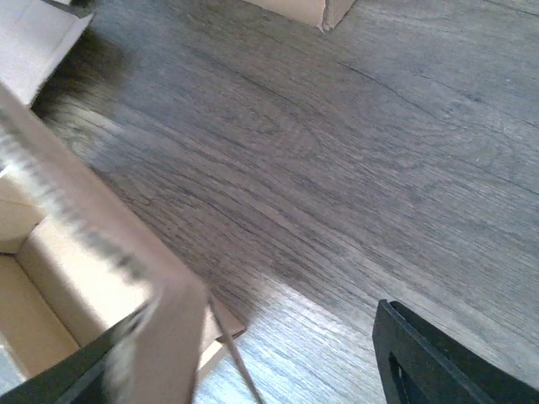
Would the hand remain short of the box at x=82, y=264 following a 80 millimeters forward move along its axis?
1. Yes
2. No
1
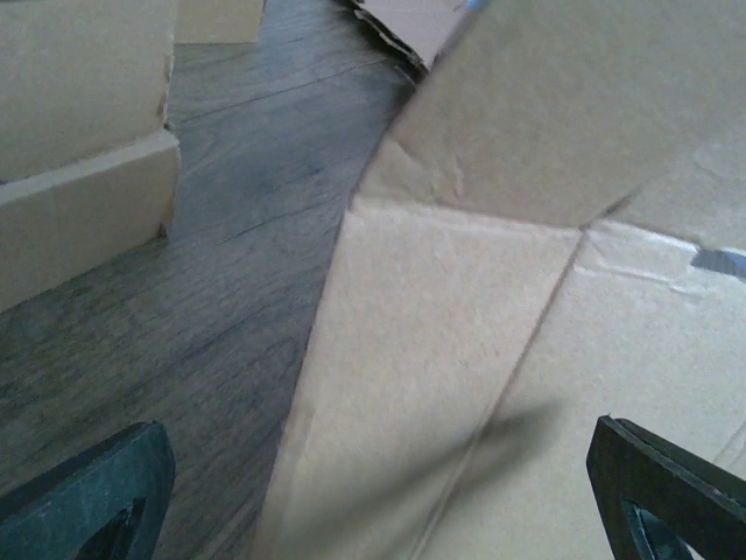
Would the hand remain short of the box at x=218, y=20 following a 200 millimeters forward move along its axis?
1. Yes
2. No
1
